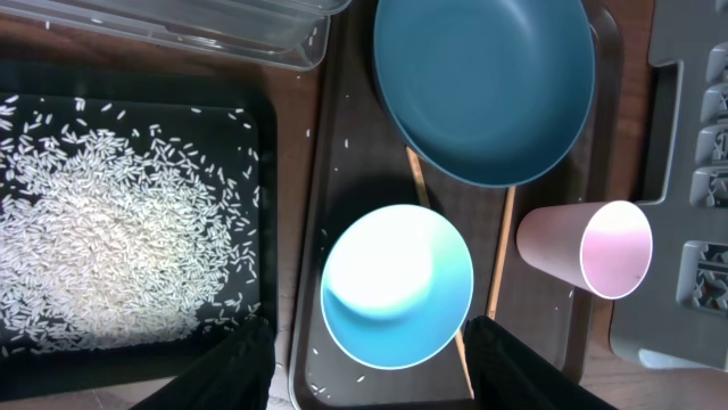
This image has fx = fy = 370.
how far is the pink cup at (575, 252) away from the gripper tips
(in meters)
0.239 metres.
If the hand keeps moving straight where it points, how far until the fingertips are level with the black tray at (155, 96)? (in meters)
0.187 metres.
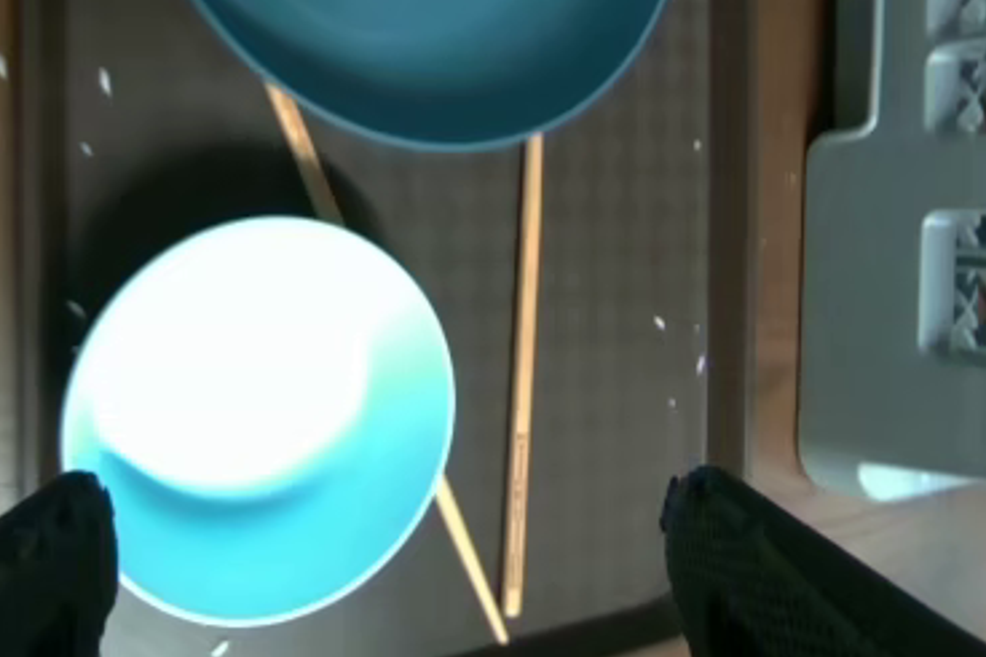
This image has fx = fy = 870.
how far is the black tray at (191, 167) away from the gripper tips
(in meters)
0.210 metres.
